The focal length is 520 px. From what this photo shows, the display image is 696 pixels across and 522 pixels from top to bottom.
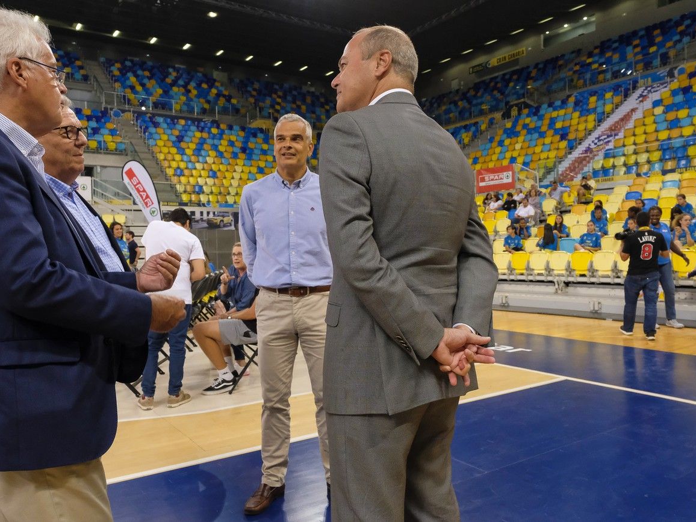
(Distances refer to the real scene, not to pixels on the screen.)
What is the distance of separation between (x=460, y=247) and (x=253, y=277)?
55.7 inches

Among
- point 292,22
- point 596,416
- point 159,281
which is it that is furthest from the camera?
point 292,22

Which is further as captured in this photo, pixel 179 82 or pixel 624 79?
pixel 179 82

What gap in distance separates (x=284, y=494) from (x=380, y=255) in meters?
1.78

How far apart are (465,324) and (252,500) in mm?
1591

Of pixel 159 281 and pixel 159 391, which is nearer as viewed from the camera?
pixel 159 281

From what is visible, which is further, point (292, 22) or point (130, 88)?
point (130, 88)

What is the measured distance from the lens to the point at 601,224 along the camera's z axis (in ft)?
32.3

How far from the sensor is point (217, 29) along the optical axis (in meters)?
16.7

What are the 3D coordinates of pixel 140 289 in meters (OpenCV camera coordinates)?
(-0.50, 0.07, 1.24)

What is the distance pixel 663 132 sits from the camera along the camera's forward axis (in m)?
13.8

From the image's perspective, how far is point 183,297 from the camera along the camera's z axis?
4085 millimetres

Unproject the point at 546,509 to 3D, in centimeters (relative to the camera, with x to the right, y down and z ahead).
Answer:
(91, 113, 241)

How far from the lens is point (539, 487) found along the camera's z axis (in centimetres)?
262

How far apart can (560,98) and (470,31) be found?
12.5 ft

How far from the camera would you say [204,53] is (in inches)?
772

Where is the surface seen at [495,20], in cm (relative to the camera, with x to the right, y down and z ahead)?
(471, -771, 1693)

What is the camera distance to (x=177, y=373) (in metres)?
4.19

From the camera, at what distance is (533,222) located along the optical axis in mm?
12224

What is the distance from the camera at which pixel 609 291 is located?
834 centimetres

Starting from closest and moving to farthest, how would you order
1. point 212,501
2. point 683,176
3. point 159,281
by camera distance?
1. point 159,281
2. point 212,501
3. point 683,176

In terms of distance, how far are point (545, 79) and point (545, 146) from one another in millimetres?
4112

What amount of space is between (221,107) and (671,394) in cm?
1900
